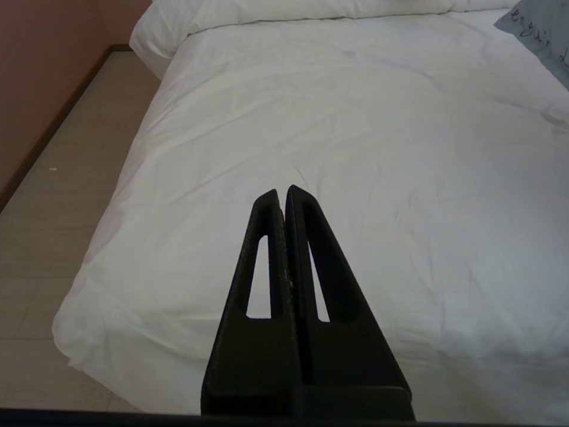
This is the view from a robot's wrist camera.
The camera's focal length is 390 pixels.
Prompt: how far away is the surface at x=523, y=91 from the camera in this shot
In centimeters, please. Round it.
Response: 74cm.

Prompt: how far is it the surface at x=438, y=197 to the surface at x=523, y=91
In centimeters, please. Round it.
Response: 39cm.

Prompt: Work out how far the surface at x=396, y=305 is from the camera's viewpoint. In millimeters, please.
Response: 402mm.

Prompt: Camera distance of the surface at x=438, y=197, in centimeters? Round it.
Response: 51cm.

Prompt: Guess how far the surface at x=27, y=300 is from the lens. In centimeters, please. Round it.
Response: 98cm.

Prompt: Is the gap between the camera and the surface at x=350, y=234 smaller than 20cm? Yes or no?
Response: No.

